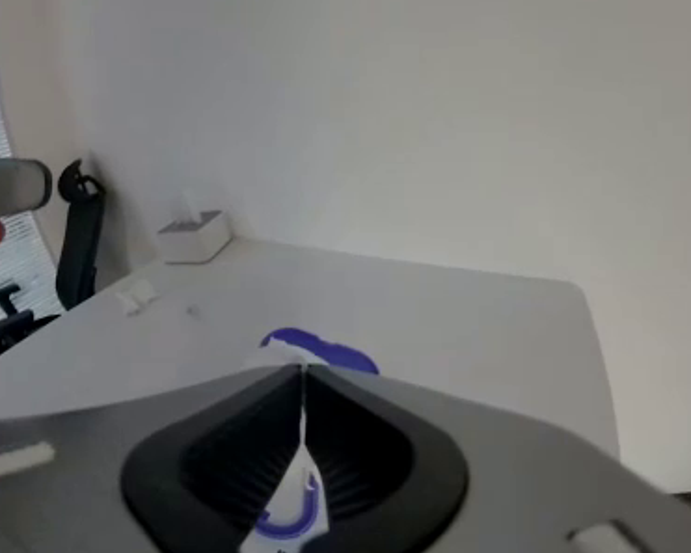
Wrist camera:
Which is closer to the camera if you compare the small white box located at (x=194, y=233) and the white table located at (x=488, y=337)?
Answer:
the white table
